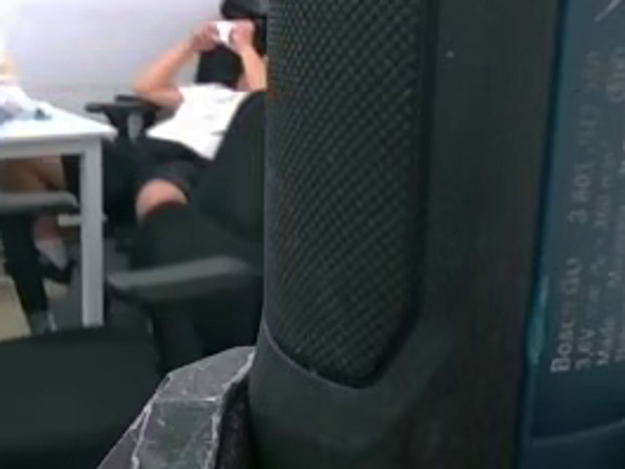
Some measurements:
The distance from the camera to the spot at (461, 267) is 6.3 cm.
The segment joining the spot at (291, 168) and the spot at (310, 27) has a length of 1.1 cm.
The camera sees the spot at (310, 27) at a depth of 6.7 cm.
